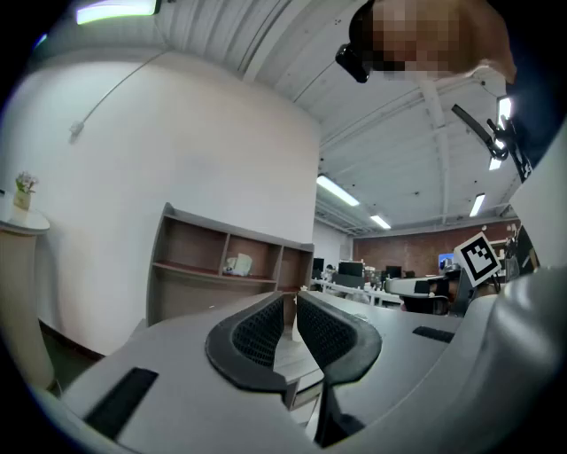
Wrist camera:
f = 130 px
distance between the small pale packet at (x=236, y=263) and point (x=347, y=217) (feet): 13.4
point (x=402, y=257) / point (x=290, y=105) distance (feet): 18.0
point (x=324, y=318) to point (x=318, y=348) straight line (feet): 0.1
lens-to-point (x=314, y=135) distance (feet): 4.4
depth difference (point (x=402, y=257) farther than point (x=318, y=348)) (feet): 12.4
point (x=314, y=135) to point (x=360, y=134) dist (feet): 2.4
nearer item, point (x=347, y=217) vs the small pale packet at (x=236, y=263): small pale packet at (x=236, y=263)
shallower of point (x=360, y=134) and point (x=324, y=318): point (x=324, y=318)
